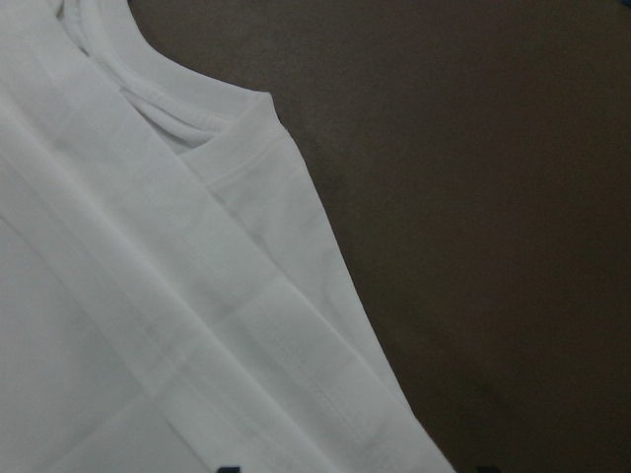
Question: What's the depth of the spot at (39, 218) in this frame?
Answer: Roughly 22.3 centimetres.

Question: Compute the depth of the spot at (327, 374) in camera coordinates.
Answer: Approximately 18.6 centimetres.

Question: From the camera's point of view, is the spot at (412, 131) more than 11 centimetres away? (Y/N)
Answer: Y.

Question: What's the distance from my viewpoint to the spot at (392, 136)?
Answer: The camera is 21.5 centimetres from the spot at (392, 136).

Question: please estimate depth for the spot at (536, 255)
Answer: The camera is 19.1 centimetres from the spot at (536, 255).

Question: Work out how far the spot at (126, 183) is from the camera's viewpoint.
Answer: Depth: 22.0 centimetres.

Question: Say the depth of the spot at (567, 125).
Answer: About 20.6 centimetres from the camera.

